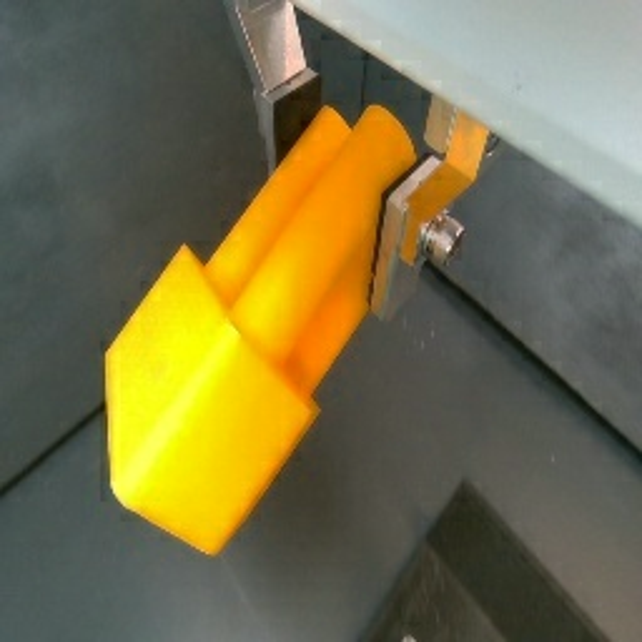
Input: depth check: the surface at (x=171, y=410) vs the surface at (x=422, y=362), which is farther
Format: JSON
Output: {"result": "surface at (x=422, y=362)"}
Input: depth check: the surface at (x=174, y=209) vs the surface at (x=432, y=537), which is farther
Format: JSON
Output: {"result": "surface at (x=174, y=209)"}
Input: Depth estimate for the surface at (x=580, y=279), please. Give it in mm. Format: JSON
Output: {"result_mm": 296}
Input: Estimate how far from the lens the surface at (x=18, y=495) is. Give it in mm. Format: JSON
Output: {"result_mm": 266}
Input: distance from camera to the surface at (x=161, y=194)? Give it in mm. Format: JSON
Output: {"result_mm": 300}
